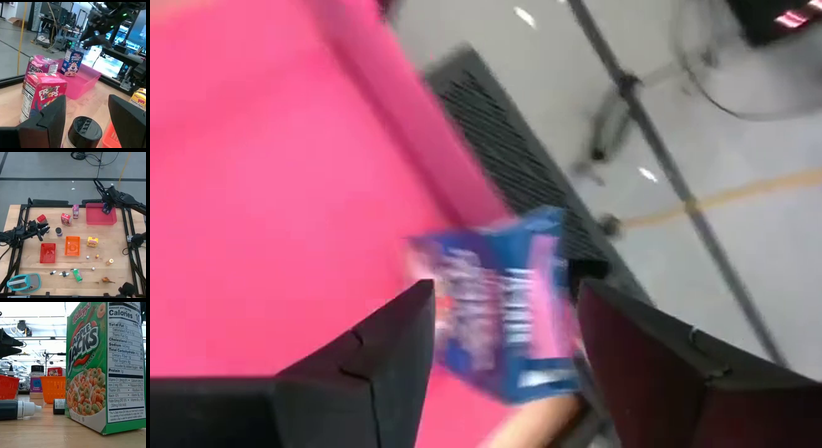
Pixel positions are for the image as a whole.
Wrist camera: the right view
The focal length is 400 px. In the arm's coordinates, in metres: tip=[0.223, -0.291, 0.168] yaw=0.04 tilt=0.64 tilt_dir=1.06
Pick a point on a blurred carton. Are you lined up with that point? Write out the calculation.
Blurred carton: at (495, 317)
Where the gripper would land if it went straight down: (389, 296)
Gap right in the image ≈ 0.022 m
Gap up in the image ≈ -0.008 m
Image right, in the arm's axes = (cos(yaw), sin(yaw)) = (cos(0.04), sin(0.04)) = (0.999, 0.040)
Image up, in the arm's axes = (-sin(yaw), cos(yaw)) = (-0.040, 0.999)
Move = gap right · image right + gap up · image up = 0.022 · (0.999, 0.040) + (-0.008) · (-0.040, 0.999) = (0.022, -0.007) m
Target = tip + move = (0.223, -0.291) + (0.022, -0.007) = (0.245, -0.298) m
Length of the move = √(0.022² + (-0.007)²) = 0.023 m
Lined up (within 0.02 m)? 0.023 ≥ 0.02, so no
